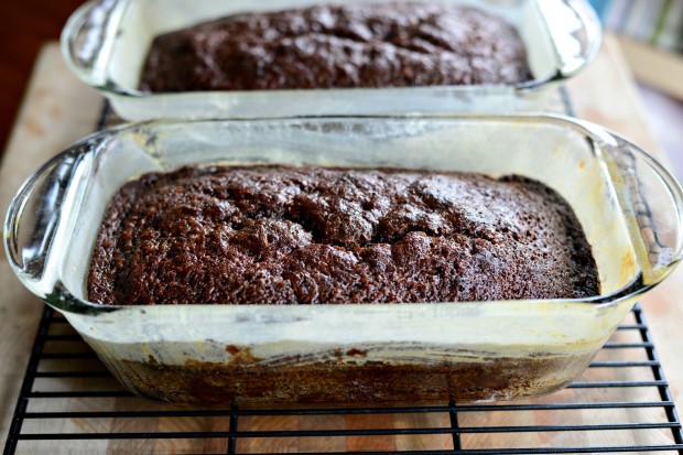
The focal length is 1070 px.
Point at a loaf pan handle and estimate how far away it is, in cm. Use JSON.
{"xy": [649, 207], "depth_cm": 44.3}
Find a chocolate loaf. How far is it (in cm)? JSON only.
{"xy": [334, 237], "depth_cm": 44.5}
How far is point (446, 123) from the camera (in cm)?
48.6
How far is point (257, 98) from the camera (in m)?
0.522
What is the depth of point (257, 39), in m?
0.578
